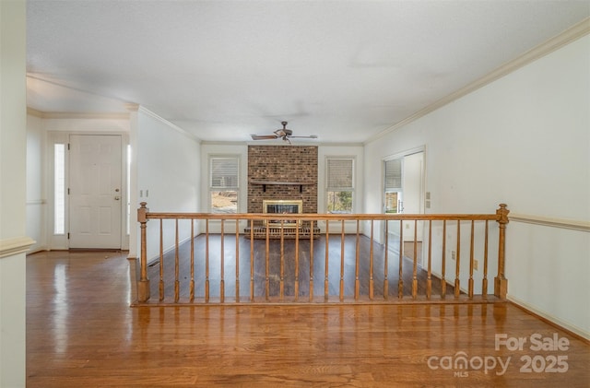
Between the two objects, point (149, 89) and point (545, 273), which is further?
point (149, 89)

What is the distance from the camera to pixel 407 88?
3053 mm

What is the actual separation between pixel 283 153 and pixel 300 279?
4155mm

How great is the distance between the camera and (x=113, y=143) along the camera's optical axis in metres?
4.62

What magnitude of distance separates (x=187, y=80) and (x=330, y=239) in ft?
14.9

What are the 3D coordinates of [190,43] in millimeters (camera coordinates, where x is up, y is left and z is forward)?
(1218, 848, 2166)

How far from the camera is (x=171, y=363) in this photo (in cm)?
165

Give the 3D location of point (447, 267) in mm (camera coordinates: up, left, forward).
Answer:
(-934, -1932, 3383)

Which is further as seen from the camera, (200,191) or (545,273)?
(200,191)

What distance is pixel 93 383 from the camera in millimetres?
1486

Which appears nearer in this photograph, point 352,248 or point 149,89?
point 149,89

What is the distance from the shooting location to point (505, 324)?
6.95 ft

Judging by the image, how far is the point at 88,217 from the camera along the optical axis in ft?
15.3

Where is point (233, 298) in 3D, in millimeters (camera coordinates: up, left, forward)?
(-991, 583, 2541)

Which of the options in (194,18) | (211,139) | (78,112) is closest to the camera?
(194,18)

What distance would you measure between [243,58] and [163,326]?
7.66 feet

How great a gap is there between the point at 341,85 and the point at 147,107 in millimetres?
2876

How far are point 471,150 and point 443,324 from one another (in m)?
1.91

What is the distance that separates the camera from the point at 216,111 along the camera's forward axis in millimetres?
4121

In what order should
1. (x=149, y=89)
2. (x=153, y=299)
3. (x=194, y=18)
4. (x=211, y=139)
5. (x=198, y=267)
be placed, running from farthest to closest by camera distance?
(x=211, y=139) → (x=198, y=267) → (x=149, y=89) → (x=153, y=299) → (x=194, y=18)

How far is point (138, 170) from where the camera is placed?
12.9ft

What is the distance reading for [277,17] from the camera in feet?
5.99

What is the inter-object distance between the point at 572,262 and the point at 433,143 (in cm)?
210
